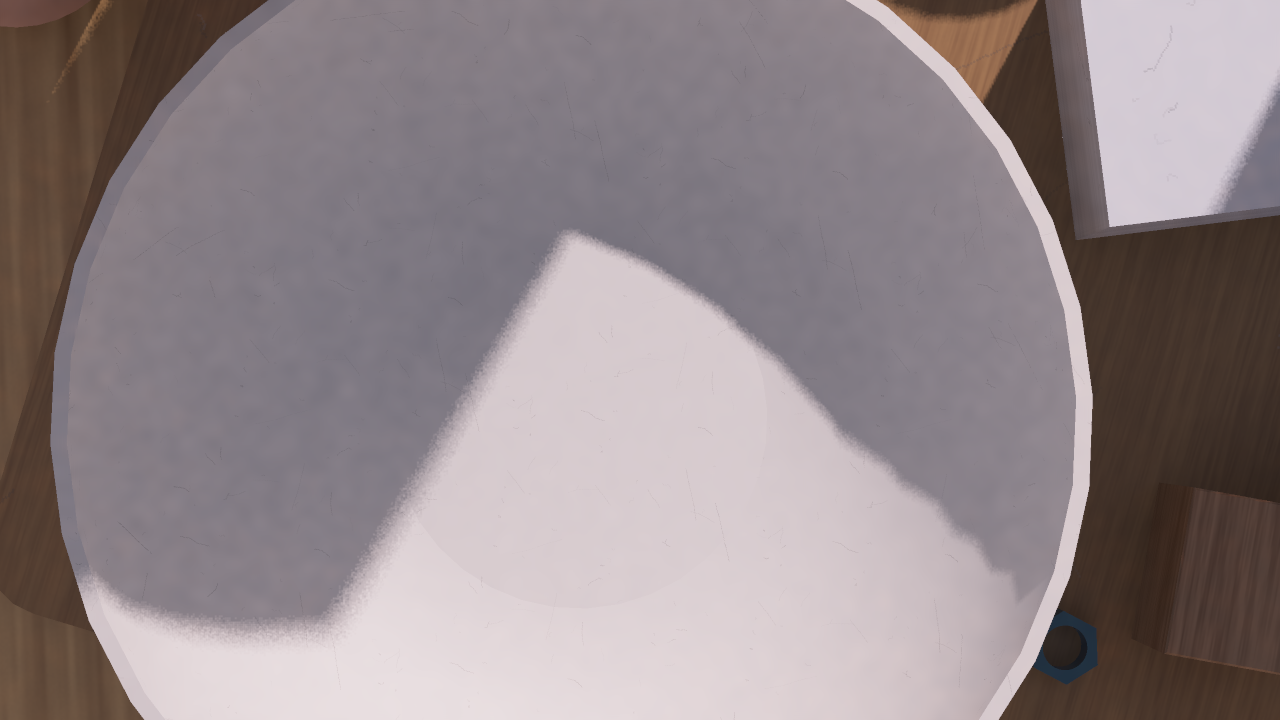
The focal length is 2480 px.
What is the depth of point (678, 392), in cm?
50.0
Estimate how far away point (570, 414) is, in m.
0.500
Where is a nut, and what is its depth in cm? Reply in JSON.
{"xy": [1084, 656], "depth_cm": 49.8}
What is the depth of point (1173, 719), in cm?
50.3
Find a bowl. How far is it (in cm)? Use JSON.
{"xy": [571, 373], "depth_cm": 50.0}
